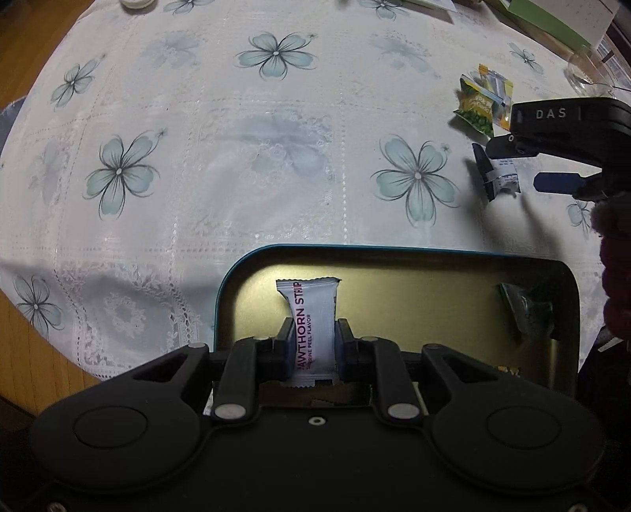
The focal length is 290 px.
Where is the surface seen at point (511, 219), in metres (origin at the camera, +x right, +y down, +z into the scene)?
(0.185, -0.036, 0.236)

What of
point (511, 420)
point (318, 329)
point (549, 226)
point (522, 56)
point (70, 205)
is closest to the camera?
point (511, 420)

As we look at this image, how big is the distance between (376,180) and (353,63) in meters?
0.13

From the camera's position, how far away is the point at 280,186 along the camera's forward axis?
21.3 centimetres

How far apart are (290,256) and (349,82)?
0.17 metres

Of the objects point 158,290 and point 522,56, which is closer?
point 158,290

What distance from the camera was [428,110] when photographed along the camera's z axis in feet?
0.80

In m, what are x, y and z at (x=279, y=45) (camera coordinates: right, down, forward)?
(-0.039, -0.213, 0.239)

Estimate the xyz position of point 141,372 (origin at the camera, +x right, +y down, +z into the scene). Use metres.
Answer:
(-0.053, 0.035, 0.072)

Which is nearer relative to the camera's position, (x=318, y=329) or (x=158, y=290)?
(x=318, y=329)

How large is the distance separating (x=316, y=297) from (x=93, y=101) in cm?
30.2

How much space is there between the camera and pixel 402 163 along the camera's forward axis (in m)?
0.23

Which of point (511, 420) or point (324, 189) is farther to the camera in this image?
point (324, 189)

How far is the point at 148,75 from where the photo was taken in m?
0.22

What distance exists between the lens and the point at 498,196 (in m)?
0.24

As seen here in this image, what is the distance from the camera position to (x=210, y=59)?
8.96 inches

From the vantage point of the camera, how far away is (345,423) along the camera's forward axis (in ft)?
0.19

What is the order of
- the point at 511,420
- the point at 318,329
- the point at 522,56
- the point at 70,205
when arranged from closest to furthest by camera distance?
the point at 511,420 → the point at 318,329 → the point at 70,205 → the point at 522,56

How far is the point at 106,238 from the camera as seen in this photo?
190mm

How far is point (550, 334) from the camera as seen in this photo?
7.55 inches

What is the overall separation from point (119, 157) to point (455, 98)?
331 mm

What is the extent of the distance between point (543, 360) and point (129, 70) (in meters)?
0.52

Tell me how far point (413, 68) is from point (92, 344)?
430mm
